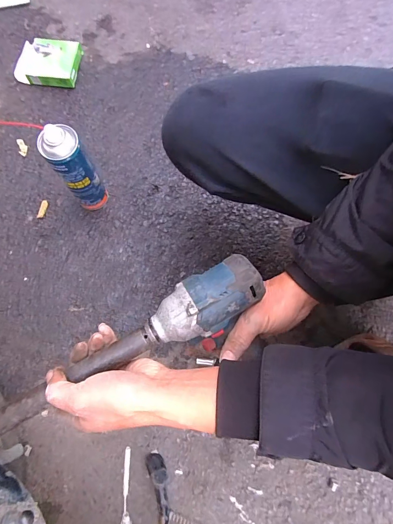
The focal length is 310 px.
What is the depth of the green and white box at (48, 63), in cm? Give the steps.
Opposite edges: (16, 63), (80, 63)
Real size ~ 15.4 cm
Size in pixels = 80 - 16 = 64 px
Distance = focal length * real size / size in pixels = 310 * 15.4 / 64 = 74.6 cm
